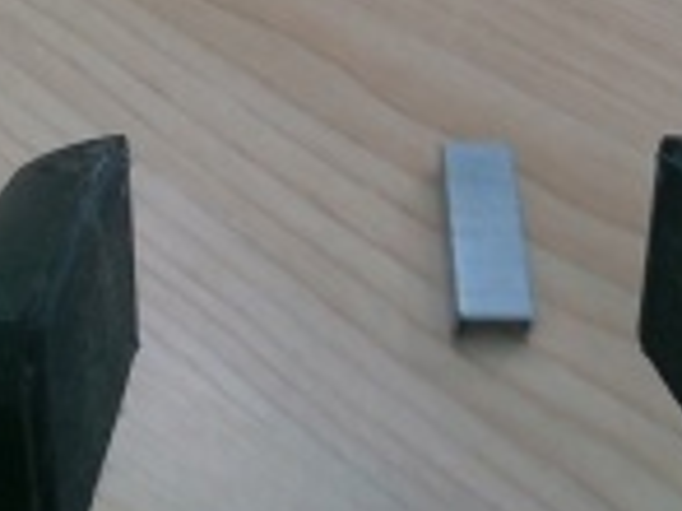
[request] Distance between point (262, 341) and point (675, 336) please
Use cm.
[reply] 8.3 cm.
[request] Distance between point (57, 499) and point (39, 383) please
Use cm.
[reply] 0.9 cm.
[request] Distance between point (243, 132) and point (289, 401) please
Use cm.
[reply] 5.6 cm.
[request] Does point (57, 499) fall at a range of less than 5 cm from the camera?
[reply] No.
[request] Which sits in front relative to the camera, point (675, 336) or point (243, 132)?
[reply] Point (675, 336).
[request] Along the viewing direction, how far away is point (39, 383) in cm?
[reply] 7.0 cm.
